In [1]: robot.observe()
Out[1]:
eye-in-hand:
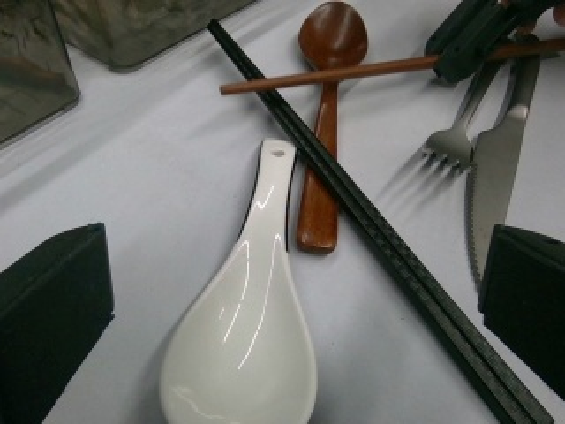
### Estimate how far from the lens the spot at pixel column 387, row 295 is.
145 millimetres

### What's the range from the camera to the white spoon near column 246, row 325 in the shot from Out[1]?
118 millimetres

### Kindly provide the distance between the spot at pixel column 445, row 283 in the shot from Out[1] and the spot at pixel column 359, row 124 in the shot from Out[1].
94 millimetres

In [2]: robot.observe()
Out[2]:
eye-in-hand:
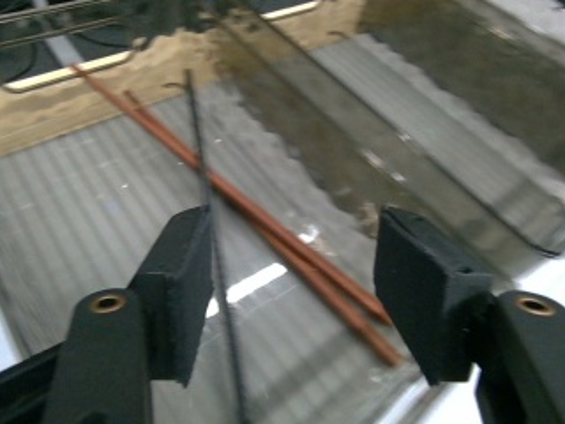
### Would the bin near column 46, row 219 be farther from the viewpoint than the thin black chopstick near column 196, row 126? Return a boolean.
False

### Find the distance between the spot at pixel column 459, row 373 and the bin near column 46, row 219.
220 millimetres

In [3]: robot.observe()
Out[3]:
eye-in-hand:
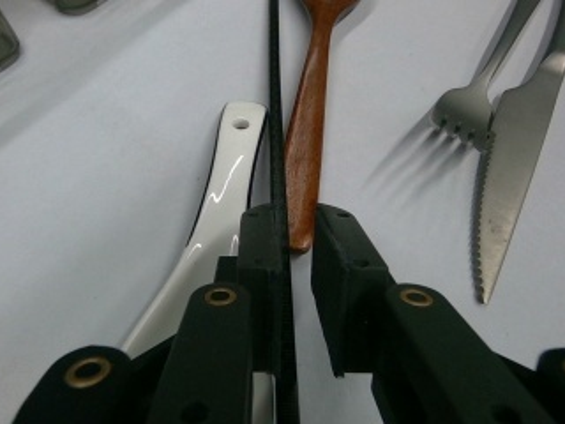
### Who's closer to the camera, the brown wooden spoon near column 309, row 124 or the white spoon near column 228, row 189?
The white spoon

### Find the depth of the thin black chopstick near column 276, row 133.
145 millimetres

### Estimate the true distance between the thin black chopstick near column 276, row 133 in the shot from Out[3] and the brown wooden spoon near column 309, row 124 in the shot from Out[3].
13 millimetres

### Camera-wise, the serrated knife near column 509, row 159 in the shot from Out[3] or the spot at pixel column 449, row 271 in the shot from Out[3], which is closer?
The spot at pixel column 449, row 271 in the shot from Out[3]

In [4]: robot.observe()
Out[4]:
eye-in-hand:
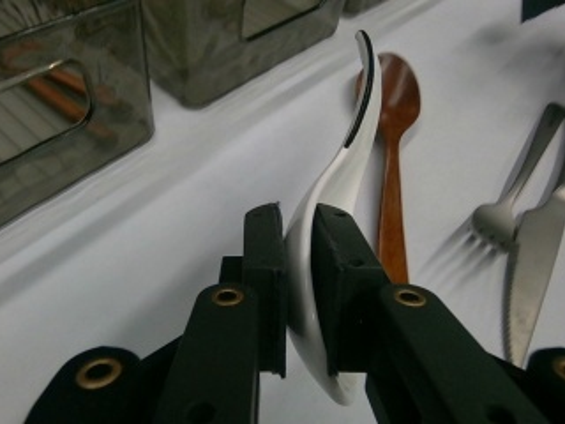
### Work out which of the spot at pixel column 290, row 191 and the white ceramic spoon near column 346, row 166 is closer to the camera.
The white ceramic spoon near column 346, row 166

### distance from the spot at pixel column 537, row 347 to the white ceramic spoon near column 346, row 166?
136 millimetres

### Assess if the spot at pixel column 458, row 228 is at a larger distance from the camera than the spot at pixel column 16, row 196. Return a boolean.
True

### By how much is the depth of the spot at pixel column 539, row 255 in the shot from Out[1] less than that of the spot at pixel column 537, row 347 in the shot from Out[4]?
104 millimetres

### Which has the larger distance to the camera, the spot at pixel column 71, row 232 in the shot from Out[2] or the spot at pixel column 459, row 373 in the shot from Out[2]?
The spot at pixel column 71, row 232 in the shot from Out[2]

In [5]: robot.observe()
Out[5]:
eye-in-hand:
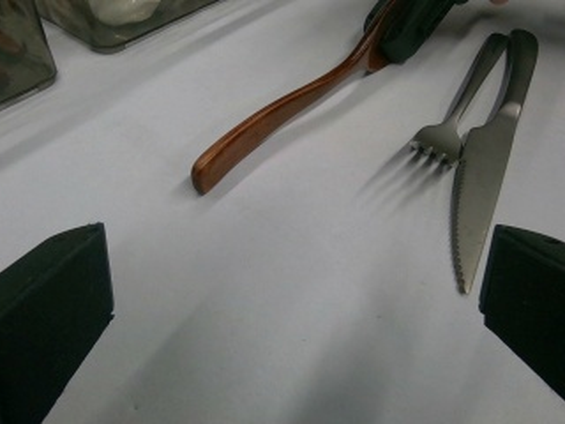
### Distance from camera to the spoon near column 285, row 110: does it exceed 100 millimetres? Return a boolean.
True

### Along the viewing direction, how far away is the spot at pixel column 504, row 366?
130 millimetres

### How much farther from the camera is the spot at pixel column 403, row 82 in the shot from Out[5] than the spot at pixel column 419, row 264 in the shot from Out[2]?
144 millimetres

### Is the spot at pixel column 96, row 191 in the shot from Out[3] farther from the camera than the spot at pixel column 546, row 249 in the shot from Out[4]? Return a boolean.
False

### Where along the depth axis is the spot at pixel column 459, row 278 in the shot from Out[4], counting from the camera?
189 millimetres

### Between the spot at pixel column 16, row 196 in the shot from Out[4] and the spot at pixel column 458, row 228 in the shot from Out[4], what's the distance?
212 millimetres

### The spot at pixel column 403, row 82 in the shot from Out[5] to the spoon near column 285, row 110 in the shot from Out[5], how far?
85 millimetres

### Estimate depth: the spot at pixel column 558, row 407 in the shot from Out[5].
125 millimetres

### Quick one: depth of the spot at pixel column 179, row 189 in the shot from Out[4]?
190 millimetres

